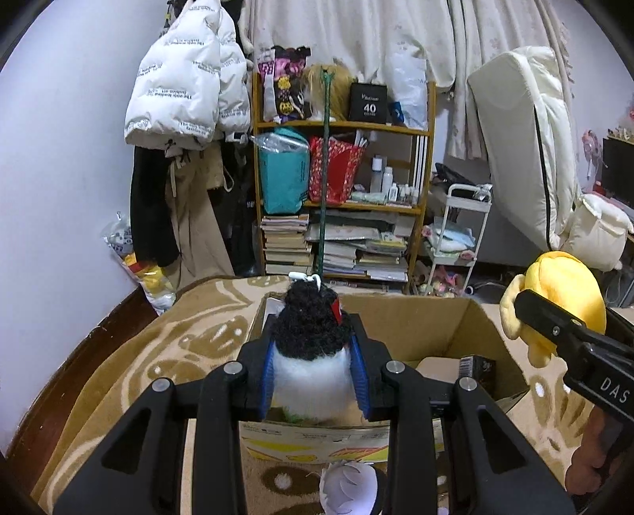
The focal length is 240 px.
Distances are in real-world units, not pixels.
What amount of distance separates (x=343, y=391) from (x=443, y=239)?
894 mm

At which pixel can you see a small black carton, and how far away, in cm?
[475, 367], 16.7 cm

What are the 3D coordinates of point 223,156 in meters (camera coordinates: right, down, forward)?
(-0.383, -0.433, 0.925)

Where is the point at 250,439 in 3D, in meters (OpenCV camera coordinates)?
(-0.047, 0.136, 0.142)

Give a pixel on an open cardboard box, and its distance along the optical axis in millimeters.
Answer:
[416,321], 258 millimeters

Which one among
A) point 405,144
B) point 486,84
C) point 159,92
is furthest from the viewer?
point 405,144

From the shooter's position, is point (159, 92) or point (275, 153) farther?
point (275, 153)

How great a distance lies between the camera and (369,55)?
73.5cm

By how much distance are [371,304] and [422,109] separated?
2.838 ft

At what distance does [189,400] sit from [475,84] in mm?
1260

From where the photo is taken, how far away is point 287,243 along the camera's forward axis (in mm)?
1012

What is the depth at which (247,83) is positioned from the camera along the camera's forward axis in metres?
0.703

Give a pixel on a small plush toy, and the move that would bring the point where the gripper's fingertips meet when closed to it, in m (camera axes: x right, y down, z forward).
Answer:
(311, 372), offset (-0.001, 0.013, -0.037)

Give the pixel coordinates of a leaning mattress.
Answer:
(527, 139)

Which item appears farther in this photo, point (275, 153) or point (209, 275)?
point (209, 275)

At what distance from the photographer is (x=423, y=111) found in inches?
29.32

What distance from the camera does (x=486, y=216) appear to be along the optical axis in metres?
0.733

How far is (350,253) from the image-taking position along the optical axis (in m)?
1.051

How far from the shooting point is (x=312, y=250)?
105.3cm

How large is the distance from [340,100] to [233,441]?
998mm

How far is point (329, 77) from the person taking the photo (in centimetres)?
72.8

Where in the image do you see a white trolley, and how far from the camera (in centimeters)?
(469, 204), 72.1 centimeters

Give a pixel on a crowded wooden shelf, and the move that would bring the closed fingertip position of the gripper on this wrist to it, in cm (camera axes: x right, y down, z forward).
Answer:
[376, 206], offset (24.9, -23.8, 80.1)
